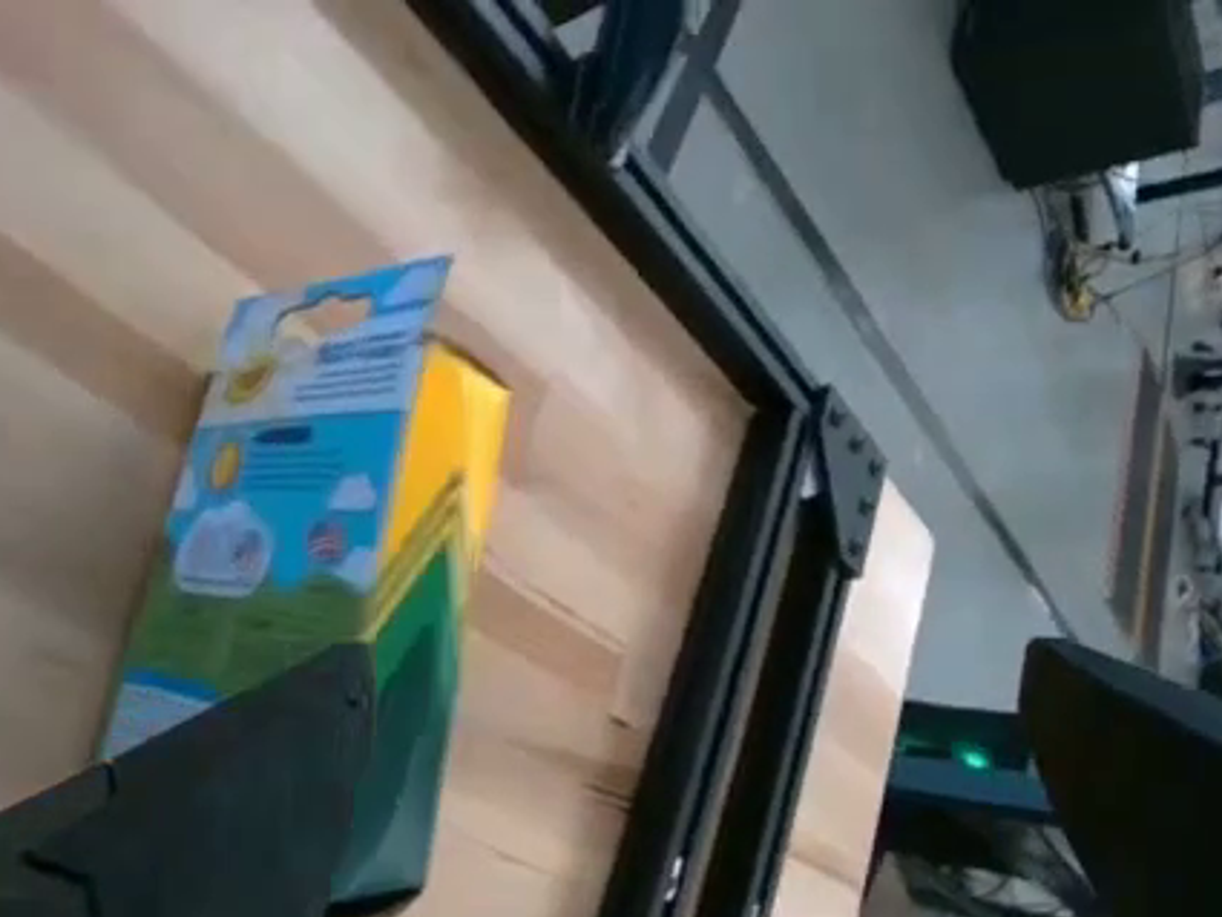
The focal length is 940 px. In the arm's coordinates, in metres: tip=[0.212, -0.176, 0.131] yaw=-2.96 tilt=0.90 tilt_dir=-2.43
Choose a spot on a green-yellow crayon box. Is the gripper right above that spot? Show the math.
Green-yellow crayon box: at (303, 547)
Spot straight below the gripper: (388, 644)
Offset right in the picture ≈ -0.005 m
Offset up in the picture ≈ 0.016 m
Picture right, in the arm's axes = (cos(yaw), sin(yaw)) = (cos(-2.96), sin(-2.96)) = (-0.984, -0.181)
Picture up, in the arm's axes = (-sin(yaw), cos(yaw)) = (0.181, -0.984)
Move = offset right × picture right + offset up × picture up = -0.005 × (-0.984, -0.181) + 0.016 × (0.181, -0.984) = (0.008, -0.015) m
New position = tip + move = (0.212, -0.176) + (0.008, -0.015) = (0.220, -0.191) m
Length of the move = √(0.008² + (-0.015)²) = 0.017 m
Lined up (within 0.02 m)? 0.017 < 0.02, so yes
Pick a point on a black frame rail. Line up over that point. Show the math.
Black frame rail: at (694, 720)
Spot straight below the gripper: (388, 644)
Offset right in the picture ≈ 0.170 m
Offset up in the picture ≈ -0.040 m
Picture right, in the arm's axes = (cos(yaw), sin(yaw)) = (cos(-2.96), sin(-2.96)) = (-0.984, -0.181)
Picture up, in the arm's axes = (-sin(yaw), cos(yaw)) = (0.181, -0.984)
Move = offset right × picture right + offset up × picture up = 0.170 × (-0.984, -0.181) + (-0.040) × (0.181, -0.984) = (-0.175, 0.009) m
New position = tip + move = (0.212, -0.176) + (-0.175, 0.009) = (0.037, -0.167) m
Length of the move = √((-0.175)² + 0.009²) = 0.175 m
Lined up already (within 0.02 m)? 0.175 ≥ 0.02, so no
